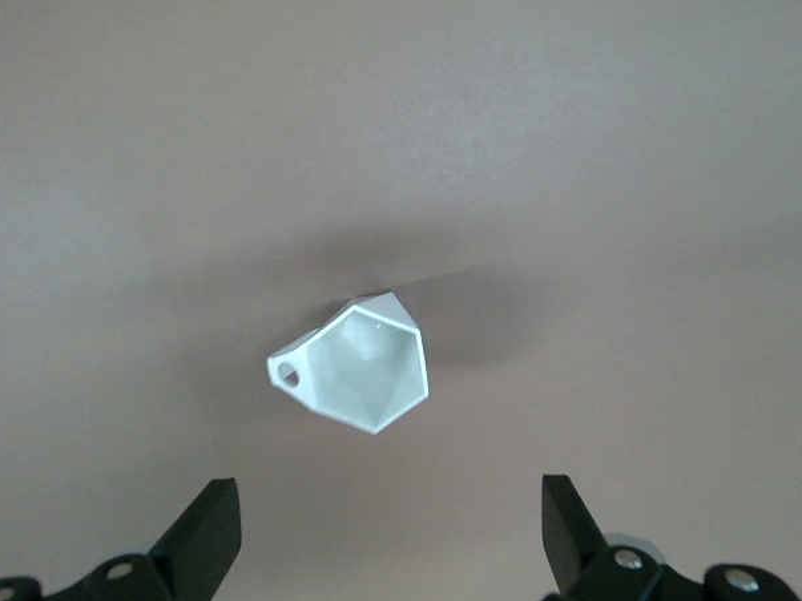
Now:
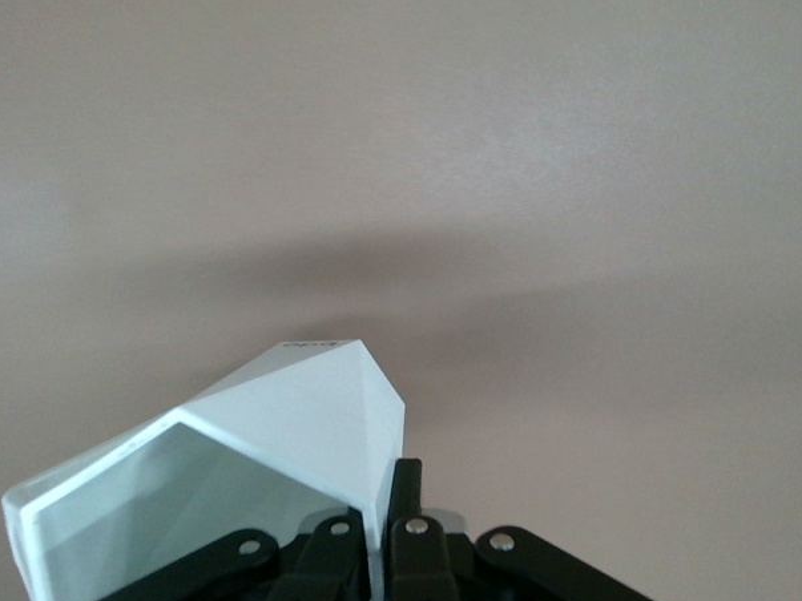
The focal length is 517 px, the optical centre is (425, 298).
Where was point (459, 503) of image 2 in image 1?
[447, 413]
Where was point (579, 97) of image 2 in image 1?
[496, 127]
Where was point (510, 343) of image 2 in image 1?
[469, 297]
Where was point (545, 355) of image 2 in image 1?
[494, 303]
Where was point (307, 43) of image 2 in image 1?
[311, 109]
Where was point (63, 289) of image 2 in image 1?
[157, 292]
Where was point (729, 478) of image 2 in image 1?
[630, 375]
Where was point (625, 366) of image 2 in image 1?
[549, 305]
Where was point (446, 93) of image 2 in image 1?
[407, 133]
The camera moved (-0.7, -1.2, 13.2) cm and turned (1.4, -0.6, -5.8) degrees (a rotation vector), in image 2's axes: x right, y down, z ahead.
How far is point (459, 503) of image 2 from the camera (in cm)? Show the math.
Match in image 1: (447, 413)
Lens distortion: small
Without the rotation = (447, 413) rotated by (-1.4, 0.6, 5.8) degrees = (440, 428)
Shift in y = 428 - 503 = -75 px
Pixels from centre = 428 - 298 = 130 px
Depth = (focal length × move down - pixels from centre × move ahead) / shift = (517 × (-1.2) - 130 × 13.2) / (-75) = (-620.4 - 1716) / (-75) = -2336.4 / (-75) = 31.2 cm
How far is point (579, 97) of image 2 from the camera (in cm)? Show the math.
Match in image 1: (496, 127)
Lens distortion: small
Without the rotation = (496, 127) rotated by (-1.4, 0.6, 5.8) degrees = (517, 149)
Shift in x = 517 - 579 = -62 px
Pixels from centre = 517 - 425 = 92 px
Depth = (focal length × move right - pixels from centre × move ahead) / shift = (517 × (-0.7) - 92 × 13.2) / (-62) = (-361.9 - 1214.4) / (-62) = -1576.3 / (-62) = 25.4 cm
